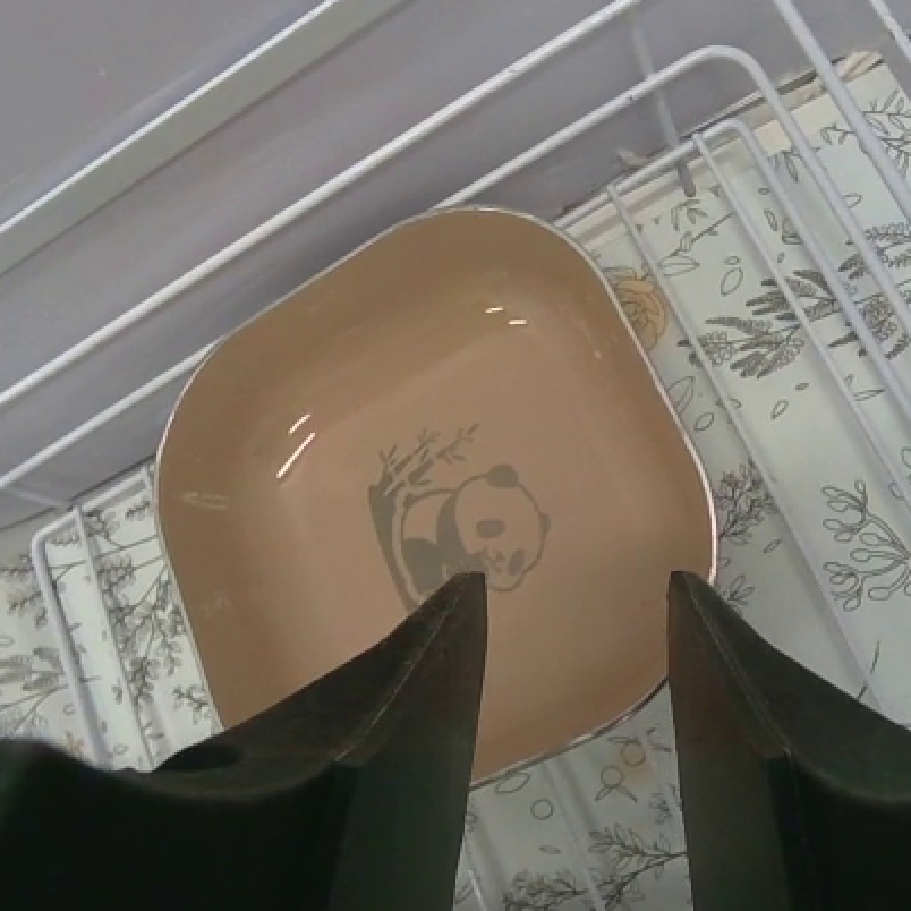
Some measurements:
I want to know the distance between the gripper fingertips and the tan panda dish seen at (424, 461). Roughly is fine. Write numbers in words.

Thirteen centimetres.

